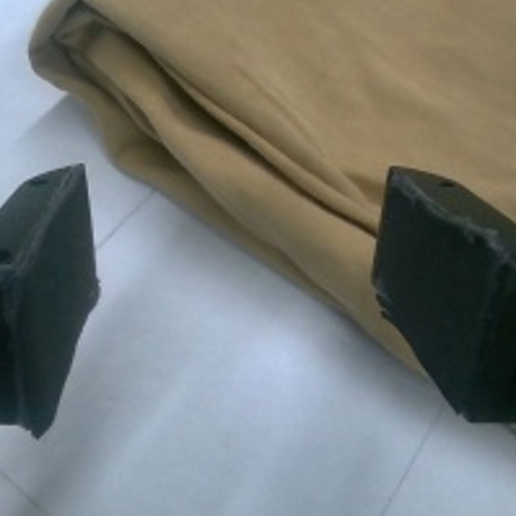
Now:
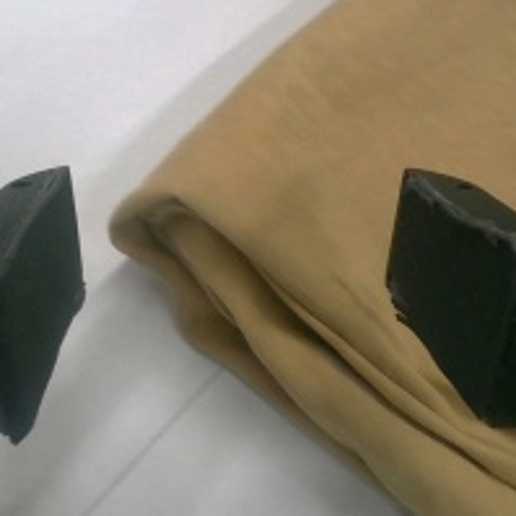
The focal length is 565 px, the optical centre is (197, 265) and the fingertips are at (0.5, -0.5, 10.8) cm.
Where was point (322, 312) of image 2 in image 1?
[224, 98]
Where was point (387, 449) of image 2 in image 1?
[313, 243]
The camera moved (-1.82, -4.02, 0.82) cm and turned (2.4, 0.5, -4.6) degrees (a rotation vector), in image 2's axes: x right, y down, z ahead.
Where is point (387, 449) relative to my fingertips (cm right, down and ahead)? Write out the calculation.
In image 1: (313, 243)
Lens distortion: small
With the camera's turn undone = (313, 243) rotated by (-2.4, -0.5, 4.6) degrees = (308, 276)
Shift in y = 276 - 449 = -173 px
Pixels from centre = 276 - 265 = 11 px
Depth = (focal length * move down - pixels from centre * move ahead) / shift = (565 * (-4.02) - 11 * 0.82) / (-173) = (-2271.3 - 9.02) / (-173) = -2280.32 / (-173) = 13.2 cm
Right of the camera = (x - centre x) * depth / focal length = (387 - 197) * 13.2 / 565 = 4.4 cm
Down from the camera = (y - centre y) * depth / focal length = (449 - 265) * 13.2 / 565 = 4.3 cm
From the fingertips = (right, down, depth) - fingertips = (4.4, 4.3, 13.2) - (0.5, -0.5, 10.8) = (3.9, 4.8, 2.4) cm
Is that point where the fingertips would close? no
